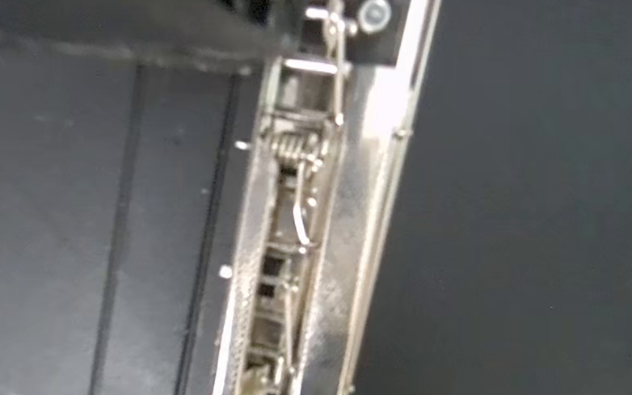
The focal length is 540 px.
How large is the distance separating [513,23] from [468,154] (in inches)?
0.92

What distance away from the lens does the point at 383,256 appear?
4.76 inches

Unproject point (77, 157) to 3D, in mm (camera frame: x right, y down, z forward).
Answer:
(-54, -9, 118)

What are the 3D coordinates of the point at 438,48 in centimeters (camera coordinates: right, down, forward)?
(2.2, -2.6, 12.0)

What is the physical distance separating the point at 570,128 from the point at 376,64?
3.8 centimetres

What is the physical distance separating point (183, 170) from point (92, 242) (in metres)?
0.03

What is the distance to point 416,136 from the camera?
0.393 feet

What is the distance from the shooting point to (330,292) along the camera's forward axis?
0.391 ft

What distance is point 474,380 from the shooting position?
122 mm

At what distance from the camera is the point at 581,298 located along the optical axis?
0.398ft

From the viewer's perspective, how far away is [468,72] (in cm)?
12.0

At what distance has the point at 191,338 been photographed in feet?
0.40

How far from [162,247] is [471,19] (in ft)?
0.25

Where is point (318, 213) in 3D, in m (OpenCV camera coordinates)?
(0.000, 0.004, 0.118)

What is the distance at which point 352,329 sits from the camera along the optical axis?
0.12m

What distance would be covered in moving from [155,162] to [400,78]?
5.3 cm

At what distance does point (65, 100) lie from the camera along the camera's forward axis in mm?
118

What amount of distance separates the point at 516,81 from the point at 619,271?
0.04 metres
